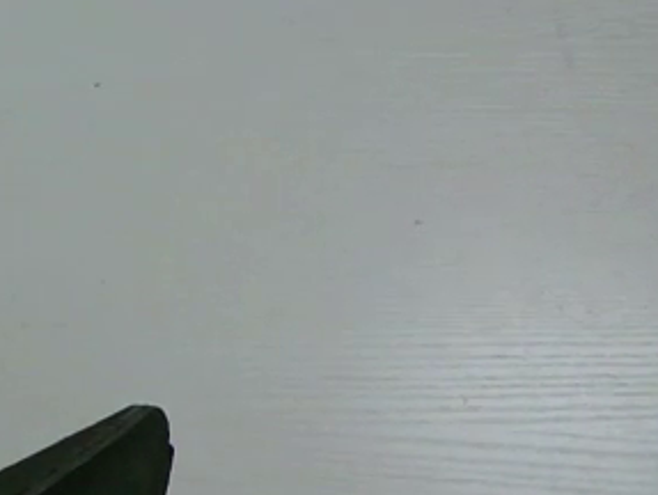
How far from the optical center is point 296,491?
1.201ft

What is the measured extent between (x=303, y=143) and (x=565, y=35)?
13.7 cm

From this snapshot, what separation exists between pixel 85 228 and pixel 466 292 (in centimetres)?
18.3

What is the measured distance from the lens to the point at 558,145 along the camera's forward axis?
0.412m

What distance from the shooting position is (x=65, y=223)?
0.446 meters

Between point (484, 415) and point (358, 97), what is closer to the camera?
point (484, 415)

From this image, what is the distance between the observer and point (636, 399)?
354 millimetres

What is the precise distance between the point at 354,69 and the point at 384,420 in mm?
178

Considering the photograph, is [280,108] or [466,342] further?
[280,108]

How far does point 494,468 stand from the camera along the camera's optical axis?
35.3 cm

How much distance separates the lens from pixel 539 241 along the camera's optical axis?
1.289ft

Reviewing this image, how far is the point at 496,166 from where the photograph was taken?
1.358 ft

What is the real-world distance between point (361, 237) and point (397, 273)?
0.083ft

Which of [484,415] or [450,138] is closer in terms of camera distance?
[484,415]

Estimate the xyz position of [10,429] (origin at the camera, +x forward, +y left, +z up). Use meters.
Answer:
(0.404, 0.137, -0.080)

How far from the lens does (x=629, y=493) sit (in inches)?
13.30

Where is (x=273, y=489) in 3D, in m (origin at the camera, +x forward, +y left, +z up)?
(0.369, 0.022, -0.099)

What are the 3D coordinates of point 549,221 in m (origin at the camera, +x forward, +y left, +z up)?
(0.396, -0.098, 0.012)

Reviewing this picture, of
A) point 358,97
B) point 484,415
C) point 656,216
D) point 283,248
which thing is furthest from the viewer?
point 358,97

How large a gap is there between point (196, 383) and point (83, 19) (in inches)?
8.51

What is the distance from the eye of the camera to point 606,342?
1.203 ft

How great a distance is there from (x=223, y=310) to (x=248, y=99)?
0.111m

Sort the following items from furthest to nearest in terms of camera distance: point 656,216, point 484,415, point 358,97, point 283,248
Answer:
point 358,97 > point 283,248 > point 656,216 > point 484,415
